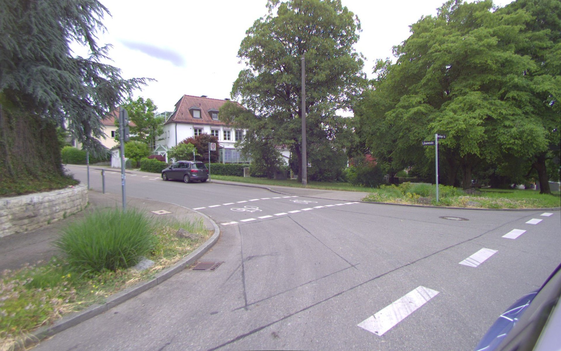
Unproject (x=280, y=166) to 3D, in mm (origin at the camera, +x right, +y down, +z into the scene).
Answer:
(352, -542, 31610)

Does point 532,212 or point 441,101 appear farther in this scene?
point 441,101

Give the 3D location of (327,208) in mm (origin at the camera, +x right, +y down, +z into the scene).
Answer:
(1949, 1320, 11079)

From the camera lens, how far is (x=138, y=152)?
36.3 metres

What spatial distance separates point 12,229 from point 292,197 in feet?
33.5

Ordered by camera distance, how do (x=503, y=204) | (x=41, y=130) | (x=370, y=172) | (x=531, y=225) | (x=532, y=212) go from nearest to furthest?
(x=531, y=225) → (x=41, y=130) → (x=532, y=212) → (x=503, y=204) → (x=370, y=172)

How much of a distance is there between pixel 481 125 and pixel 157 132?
3719 centimetres

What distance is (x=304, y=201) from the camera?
13194 millimetres

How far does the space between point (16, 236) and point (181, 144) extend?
26.6m

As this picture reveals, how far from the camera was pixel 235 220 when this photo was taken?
29.6 feet

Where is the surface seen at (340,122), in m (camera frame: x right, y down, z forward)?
(5.44, -4.01, 24.62)

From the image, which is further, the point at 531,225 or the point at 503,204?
the point at 503,204

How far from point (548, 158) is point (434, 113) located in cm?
1727

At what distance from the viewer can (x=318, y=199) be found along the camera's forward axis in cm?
1381

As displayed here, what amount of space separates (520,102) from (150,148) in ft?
130

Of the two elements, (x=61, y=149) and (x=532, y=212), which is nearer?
(x=532, y=212)

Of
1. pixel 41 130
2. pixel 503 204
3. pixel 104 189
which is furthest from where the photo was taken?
pixel 104 189

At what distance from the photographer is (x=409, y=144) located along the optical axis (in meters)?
22.9

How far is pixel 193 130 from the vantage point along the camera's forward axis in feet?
131

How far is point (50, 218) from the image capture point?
8.22 m

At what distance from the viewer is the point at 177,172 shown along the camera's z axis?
2183 cm

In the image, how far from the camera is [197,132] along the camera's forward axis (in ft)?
133

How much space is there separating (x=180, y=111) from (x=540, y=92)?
1498 inches
